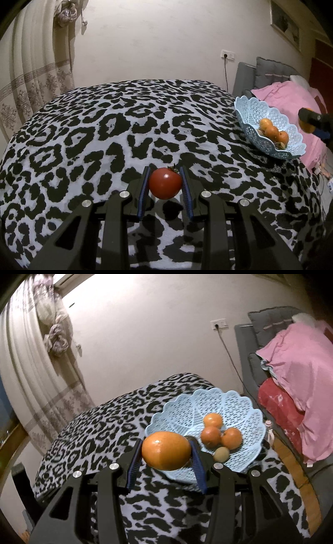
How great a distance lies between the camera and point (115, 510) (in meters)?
0.043

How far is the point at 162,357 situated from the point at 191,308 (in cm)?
57.3

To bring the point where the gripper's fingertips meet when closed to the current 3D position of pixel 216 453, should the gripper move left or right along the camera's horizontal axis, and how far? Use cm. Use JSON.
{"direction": "right", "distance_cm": 8.4}

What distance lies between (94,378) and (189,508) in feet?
4.587

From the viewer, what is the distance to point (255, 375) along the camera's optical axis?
0.988 metres

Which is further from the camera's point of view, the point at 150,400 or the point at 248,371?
the point at 248,371

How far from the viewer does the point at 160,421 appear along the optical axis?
27.7cm

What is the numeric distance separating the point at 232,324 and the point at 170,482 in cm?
140.9

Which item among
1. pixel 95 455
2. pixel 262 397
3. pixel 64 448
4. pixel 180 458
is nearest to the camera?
pixel 180 458

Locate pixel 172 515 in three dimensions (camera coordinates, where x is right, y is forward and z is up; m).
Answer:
(0.012, 0.145, -0.160)

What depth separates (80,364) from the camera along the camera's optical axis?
43.03 inches

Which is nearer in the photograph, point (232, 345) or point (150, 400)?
point (150, 400)

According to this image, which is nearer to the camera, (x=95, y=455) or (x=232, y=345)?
(x=95, y=455)

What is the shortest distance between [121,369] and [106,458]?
1.056 meters

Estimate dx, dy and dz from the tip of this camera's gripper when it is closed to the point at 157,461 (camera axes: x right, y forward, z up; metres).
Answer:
(-0.007, -0.033, -0.004)

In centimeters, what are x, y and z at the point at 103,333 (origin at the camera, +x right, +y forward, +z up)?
(-59.0, 95.9, 73.3)

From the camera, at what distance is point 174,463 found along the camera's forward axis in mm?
96

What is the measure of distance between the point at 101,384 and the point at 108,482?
137.8cm

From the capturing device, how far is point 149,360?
113.7 cm

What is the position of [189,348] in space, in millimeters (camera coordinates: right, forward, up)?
(229, 1084, 586)

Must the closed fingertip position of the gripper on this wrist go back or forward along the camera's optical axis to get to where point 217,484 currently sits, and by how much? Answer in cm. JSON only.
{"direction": "back", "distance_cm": 6.6}

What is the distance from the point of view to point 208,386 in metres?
0.419

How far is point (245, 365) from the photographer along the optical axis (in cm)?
106.9

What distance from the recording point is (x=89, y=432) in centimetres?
41.4

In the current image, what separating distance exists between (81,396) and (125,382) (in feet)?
1.800

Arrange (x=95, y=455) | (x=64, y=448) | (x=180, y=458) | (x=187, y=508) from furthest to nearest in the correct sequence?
1. (x=64, y=448)
2. (x=95, y=455)
3. (x=187, y=508)
4. (x=180, y=458)

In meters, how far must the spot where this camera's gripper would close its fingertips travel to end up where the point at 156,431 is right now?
0.131
